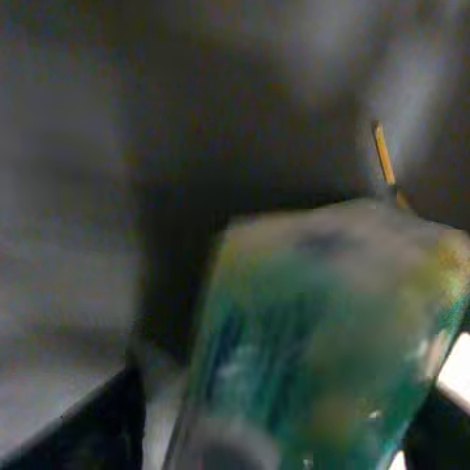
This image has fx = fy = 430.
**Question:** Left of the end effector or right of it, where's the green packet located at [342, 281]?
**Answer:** Right, no doubt.

